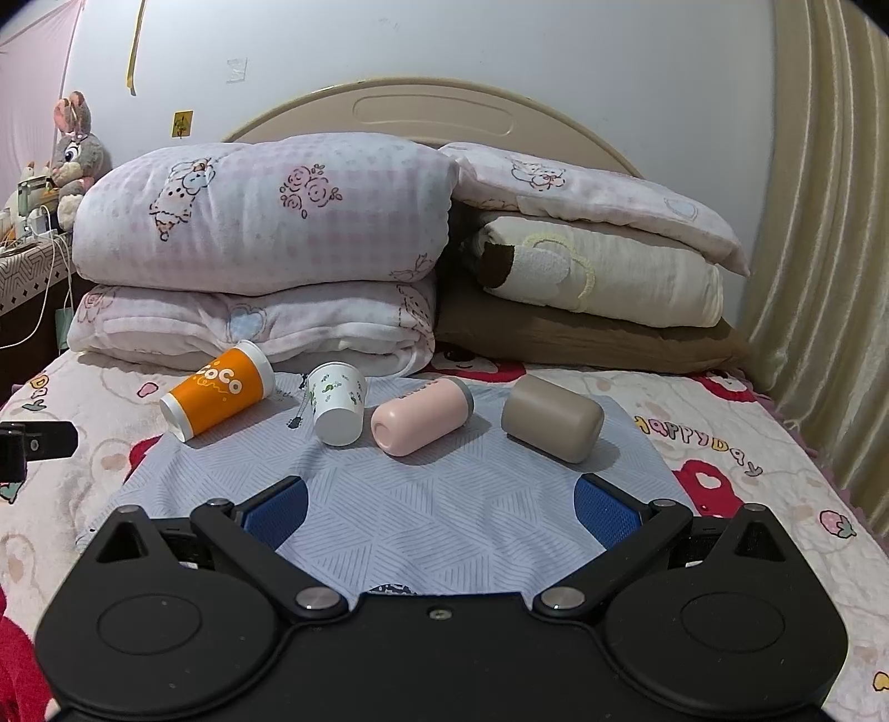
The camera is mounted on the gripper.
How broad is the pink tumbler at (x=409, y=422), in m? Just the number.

0.056

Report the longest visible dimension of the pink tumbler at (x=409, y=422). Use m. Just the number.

0.118

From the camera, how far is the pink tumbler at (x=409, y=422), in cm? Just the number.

41.2

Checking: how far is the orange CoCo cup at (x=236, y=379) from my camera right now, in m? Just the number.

0.430

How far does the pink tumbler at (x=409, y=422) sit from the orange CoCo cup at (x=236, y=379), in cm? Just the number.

20.7

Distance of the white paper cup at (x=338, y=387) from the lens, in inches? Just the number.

16.9

